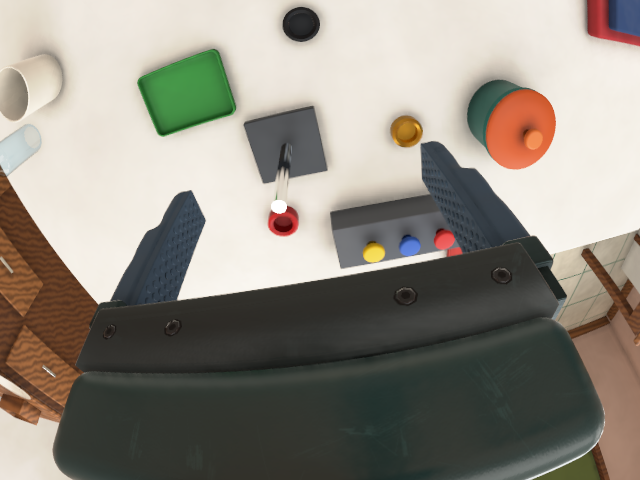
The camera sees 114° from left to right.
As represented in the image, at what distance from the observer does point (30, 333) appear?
3.558ft

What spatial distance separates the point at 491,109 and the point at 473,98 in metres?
0.064

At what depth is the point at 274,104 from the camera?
0.427 m

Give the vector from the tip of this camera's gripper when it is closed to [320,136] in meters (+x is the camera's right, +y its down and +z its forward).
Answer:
(0.008, -0.123, 0.301)

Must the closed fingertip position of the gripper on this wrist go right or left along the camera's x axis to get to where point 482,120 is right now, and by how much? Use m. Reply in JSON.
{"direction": "right", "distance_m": 0.235}

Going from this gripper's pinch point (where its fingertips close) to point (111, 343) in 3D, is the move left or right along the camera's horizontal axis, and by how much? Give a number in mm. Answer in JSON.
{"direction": "left", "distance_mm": 44}

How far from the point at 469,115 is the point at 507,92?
8.5 centimetres

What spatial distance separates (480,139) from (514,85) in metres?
0.100

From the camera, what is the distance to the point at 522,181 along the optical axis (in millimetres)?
516

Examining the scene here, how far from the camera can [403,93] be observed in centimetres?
42.1

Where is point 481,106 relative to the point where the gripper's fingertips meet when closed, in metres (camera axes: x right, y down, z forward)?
(0.237, -0.163, 0.243)

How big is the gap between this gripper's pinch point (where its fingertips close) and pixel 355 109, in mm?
333

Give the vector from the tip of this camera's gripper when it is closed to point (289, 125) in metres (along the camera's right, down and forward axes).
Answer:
(-0.036, -0.135, 0.286)

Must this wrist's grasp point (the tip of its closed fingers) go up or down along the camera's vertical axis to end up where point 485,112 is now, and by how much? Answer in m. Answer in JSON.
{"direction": "up", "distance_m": 0.149}

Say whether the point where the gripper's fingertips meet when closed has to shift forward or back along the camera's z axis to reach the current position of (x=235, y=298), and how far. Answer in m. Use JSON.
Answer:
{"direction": "back", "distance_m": 0.081}

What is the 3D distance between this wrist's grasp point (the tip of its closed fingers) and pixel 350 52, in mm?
327

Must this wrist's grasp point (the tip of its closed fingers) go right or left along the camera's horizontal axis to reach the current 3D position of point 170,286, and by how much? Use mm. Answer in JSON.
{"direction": "left", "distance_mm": 52}

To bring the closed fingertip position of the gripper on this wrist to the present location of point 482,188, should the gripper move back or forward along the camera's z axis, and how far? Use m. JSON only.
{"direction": "back", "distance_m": 0.048}

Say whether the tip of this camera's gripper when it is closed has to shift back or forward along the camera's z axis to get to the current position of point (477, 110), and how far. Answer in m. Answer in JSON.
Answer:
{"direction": "forward", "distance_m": 0.253}

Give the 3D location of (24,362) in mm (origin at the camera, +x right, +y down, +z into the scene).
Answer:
(-1410, 585, 997)
